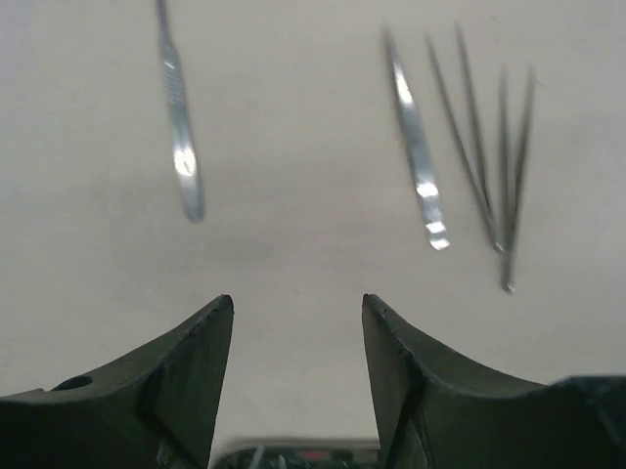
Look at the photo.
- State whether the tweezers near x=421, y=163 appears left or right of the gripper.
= right
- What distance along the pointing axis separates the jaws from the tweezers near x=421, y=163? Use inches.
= 4.0
